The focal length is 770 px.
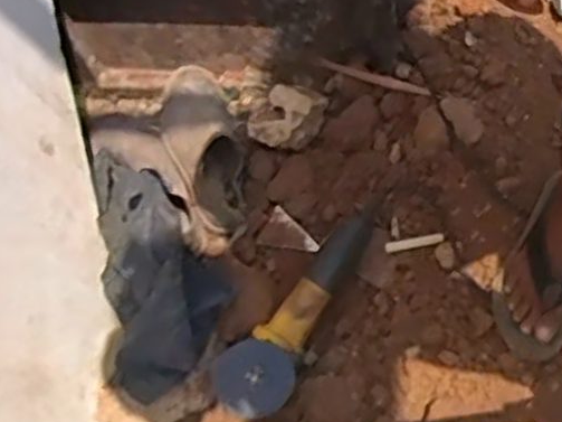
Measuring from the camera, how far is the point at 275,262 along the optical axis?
1.179 meters

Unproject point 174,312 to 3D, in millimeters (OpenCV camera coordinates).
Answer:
(-126, 131, 1056)

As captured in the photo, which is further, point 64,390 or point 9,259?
point 64,390

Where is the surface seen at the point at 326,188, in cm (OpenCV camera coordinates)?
(7.4, -3.4, 119.8)

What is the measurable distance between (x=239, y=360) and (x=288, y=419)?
112mm

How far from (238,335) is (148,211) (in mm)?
214

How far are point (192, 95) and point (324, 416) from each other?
1.792 feet

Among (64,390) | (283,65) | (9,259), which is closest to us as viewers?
(9,259)

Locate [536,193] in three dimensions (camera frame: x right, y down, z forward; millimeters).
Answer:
(374, -27, 1088)

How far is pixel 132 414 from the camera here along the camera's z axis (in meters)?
1.131

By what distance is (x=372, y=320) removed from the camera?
1.074 meters

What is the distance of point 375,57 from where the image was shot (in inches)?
48.77

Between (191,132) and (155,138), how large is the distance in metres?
0.093

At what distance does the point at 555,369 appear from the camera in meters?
1.001

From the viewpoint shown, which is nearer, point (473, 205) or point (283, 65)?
point (473, 205)

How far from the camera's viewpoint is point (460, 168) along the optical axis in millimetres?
1118

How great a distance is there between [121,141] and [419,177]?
475mm

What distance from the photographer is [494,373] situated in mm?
1017

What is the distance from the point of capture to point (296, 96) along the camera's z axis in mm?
1183

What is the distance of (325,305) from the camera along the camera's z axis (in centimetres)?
107.6

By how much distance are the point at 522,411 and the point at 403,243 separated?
0.285 metres

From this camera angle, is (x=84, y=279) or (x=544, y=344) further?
(x=84, y=279)

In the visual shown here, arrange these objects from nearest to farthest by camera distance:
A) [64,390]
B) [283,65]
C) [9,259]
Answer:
[9,259] < [64,390] < [283,65]
